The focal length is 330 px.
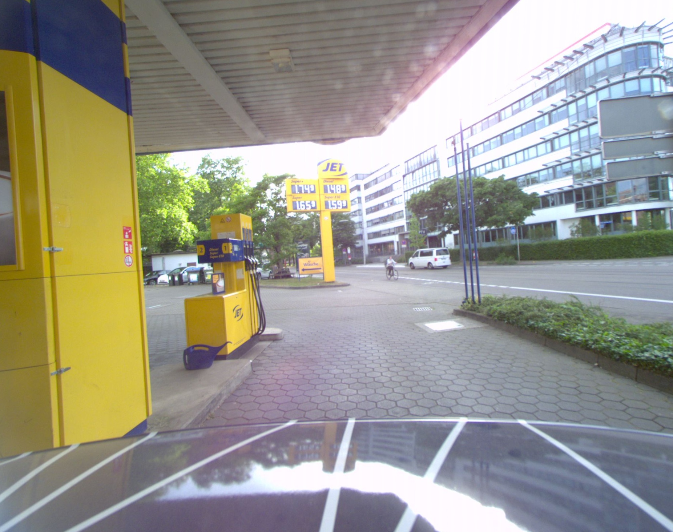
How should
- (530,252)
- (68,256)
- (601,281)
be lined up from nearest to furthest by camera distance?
1. (68,256)
2. (601,281)
3. (530,252)

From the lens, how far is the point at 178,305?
51.6 ft

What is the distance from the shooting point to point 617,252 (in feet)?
78.4

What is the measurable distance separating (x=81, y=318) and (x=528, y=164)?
4593 cm

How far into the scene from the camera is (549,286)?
13.6m

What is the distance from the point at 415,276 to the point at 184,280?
2020 centimetres

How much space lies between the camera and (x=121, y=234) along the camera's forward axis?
2.75 metres

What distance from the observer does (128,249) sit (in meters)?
2.81

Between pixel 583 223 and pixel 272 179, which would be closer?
pixel 272 179

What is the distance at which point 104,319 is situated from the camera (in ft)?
8.28

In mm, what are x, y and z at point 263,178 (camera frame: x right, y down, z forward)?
(-5900, -7233, 27310)

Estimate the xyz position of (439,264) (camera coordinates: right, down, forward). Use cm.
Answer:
(943, -17, 2937)

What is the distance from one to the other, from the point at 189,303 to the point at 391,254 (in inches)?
2010

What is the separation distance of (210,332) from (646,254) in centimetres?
3034

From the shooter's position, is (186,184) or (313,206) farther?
(186,184)

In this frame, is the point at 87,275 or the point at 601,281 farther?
the point at 601,281

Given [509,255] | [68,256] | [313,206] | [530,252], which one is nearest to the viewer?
[68,256]

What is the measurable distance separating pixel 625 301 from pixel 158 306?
18207mm

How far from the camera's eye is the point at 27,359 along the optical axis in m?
1.96

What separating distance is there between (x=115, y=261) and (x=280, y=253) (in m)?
23.2

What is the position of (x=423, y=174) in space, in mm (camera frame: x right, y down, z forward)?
(15785, -16302, 57948)

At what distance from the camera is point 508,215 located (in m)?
28.3

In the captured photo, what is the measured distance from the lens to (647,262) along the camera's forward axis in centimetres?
2035
